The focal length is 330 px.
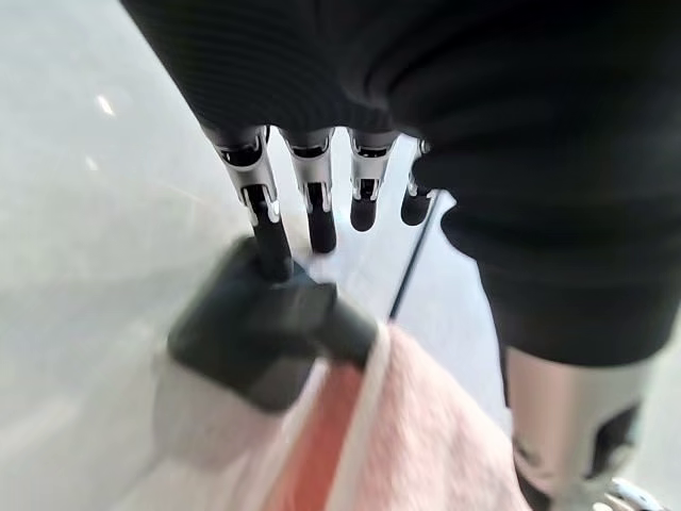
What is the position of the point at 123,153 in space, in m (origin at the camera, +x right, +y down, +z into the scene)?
(-0.098, -0.053, 0.146)

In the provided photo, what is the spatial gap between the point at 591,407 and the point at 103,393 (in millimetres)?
163

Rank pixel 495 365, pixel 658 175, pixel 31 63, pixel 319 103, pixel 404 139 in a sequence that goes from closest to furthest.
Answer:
1. pixel 658 175
2. pixel 319 103
3. pixel 31 63
4. pixel 404 139
5. pixel 495 365

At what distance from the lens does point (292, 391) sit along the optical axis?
0.185 m

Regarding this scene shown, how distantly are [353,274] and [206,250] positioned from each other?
0.326 feet

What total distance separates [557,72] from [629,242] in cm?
2.5

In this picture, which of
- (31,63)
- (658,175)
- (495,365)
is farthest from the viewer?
(495,365)

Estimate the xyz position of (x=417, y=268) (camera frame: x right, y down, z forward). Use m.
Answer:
(0.059, -0.005, 0.282)

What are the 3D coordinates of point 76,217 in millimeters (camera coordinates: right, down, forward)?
(-108, -23, 133)

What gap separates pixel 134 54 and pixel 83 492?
185 millimetres

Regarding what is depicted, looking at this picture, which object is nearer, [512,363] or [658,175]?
[658,175]

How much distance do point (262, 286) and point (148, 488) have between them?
3.87 inches

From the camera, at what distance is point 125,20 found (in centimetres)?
15.0

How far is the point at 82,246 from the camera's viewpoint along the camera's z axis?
0.133 metres

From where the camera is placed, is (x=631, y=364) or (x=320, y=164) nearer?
(x=631, y=364)

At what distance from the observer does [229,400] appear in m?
0.166

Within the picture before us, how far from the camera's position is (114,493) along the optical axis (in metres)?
0.133

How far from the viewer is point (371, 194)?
156 mm

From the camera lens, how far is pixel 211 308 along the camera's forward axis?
0.524 ft

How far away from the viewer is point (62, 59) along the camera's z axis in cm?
13.3

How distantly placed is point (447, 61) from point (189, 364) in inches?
6.09

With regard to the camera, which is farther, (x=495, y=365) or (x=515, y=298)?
(x=495, y=365)

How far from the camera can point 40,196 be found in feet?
0.414
